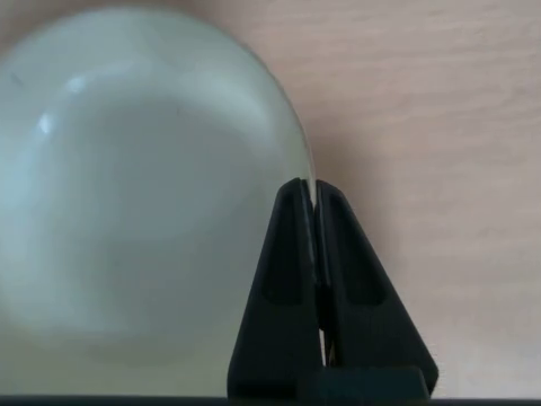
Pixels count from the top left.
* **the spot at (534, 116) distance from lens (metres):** 0.150
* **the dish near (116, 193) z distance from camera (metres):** 0.156
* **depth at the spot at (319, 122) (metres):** 0.162
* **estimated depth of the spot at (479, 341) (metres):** 0.139
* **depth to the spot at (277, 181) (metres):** 0.143
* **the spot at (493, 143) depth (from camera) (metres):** 0.150
